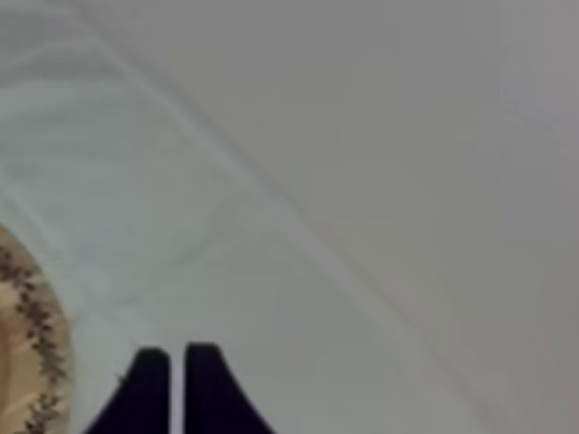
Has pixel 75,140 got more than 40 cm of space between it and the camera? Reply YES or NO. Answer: YES
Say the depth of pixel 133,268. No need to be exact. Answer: 57 cm
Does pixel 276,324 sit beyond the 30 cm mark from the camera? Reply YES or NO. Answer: YES
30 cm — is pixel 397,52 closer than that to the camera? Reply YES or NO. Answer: NO
